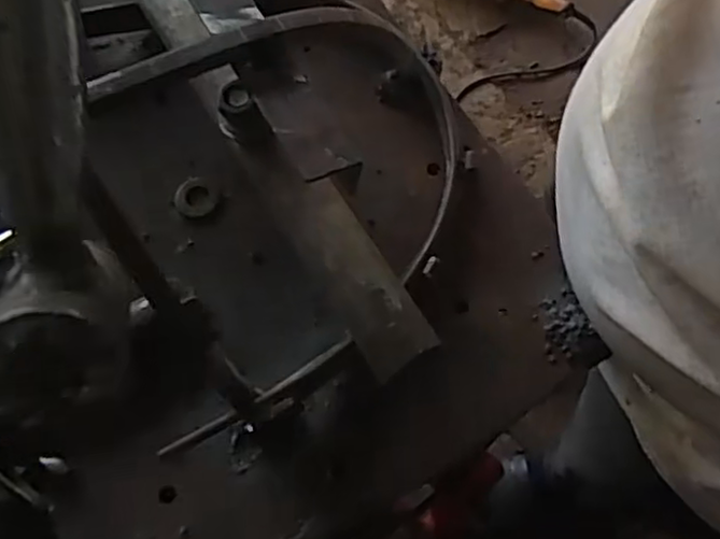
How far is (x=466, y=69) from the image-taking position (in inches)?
52.76

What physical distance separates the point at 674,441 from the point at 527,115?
3.382 feet

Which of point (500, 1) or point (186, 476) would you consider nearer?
point (186, 476)

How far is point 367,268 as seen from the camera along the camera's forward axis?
0.332 meters

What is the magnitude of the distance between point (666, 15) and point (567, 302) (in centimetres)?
16.6

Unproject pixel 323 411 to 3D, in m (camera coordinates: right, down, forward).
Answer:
(-0.017, 0.067, 0.355)

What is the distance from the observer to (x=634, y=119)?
239 millimetres

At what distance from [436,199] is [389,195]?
26 mm

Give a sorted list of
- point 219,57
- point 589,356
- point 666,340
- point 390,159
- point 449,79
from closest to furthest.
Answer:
point 666,340
point 219,57
point 589,356
point 390,159
point 449,79

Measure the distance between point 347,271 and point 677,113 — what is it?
0.157 m

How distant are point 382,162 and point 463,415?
140 millimetres

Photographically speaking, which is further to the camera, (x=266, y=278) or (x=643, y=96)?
(x=266, y=278)

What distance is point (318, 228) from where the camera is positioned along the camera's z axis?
33.7cm

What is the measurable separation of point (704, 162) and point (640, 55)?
4.3cm

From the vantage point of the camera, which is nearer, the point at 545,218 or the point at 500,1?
the point at 545,218

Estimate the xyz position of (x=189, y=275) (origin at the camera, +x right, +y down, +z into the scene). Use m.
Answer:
(-0.086, 0.003, 0.381)

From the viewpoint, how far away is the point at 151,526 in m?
0.348

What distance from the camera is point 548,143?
1300 millimetres

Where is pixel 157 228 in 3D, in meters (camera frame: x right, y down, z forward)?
(-0.105, -0.022, 0.392)

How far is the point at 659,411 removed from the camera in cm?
37.6

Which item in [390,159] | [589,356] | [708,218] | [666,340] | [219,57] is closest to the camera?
[708,218]

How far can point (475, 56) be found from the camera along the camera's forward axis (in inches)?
52.94

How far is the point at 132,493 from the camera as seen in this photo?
0.353 m
